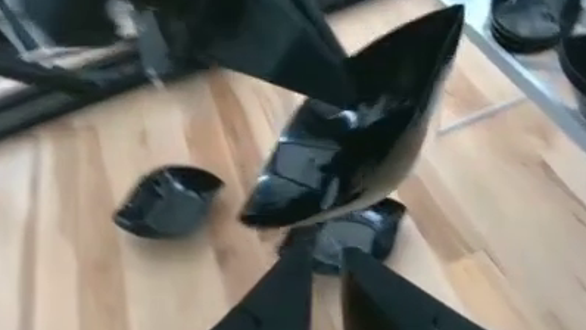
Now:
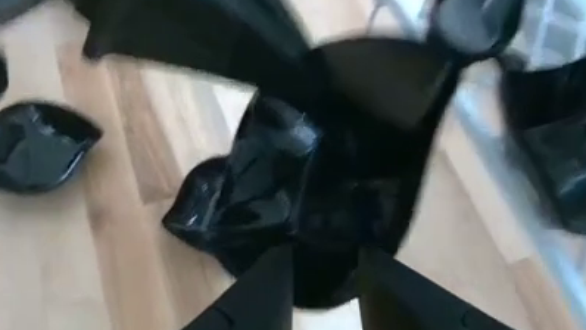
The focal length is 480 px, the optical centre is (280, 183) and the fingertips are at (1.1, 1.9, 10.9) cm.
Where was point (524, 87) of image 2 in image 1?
[582, 49]
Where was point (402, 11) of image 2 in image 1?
[469, 28]
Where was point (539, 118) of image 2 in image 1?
out of view
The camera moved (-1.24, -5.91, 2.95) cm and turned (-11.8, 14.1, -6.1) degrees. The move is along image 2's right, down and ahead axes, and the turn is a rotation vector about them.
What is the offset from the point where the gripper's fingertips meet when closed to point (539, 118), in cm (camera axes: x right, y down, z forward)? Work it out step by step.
Match in image 1: out of view, so can't triangulate
Estimated depth ≈ 24.3 cm
Right of the camera = (x - centre x) * depth / focal length = (539 - 280) * 24.3 / 480 = 13.1 cm
Down from the camera = (y - centre y) * depth / focal length = (118 - 183) * 24.3 / 480 = -3.3 cm
Offset = (right, down, depth) - fingertips = (13.1, -3.3, 24.3) - (1.1, 1.9, 10.9) = (12.0, -5.2, 13.4) cm
Between the fingers? no
